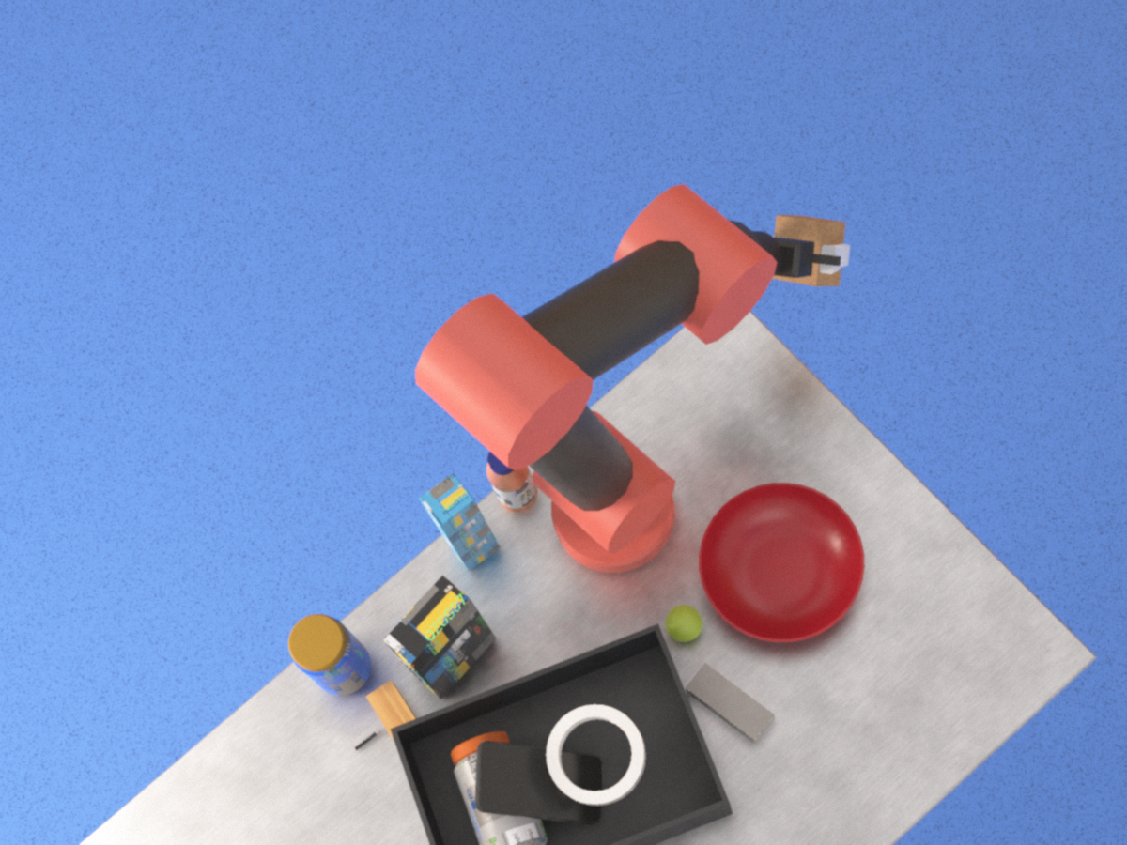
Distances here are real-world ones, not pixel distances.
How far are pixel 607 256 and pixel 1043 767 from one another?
39.77 inches

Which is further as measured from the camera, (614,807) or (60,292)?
(60,292)

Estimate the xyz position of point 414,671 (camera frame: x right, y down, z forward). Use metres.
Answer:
(-0.154, 0.257, 2.101)

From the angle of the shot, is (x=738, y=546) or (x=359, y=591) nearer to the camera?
(x=738, y=546)

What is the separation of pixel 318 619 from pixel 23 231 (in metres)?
1.447

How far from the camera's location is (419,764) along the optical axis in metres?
2.177

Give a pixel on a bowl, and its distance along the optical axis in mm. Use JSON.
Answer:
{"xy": [781, 562], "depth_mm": 2201}

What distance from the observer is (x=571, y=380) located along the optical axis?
1.662 m

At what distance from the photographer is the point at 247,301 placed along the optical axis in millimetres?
3222

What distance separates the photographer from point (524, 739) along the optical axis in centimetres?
217.3

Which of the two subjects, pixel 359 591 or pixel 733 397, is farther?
pixel 359 591

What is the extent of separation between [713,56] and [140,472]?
1120 mm

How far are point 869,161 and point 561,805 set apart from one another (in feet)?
4.654

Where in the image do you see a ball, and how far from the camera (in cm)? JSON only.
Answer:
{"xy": [684, 622], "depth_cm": 215.6}

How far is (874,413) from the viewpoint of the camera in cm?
304.3

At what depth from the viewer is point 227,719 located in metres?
2.220

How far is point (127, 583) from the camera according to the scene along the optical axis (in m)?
3.094

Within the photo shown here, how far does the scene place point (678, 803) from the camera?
83.93 inches

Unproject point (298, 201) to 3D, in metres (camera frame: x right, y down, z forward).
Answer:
(-0.426, -0.355, 3.269)
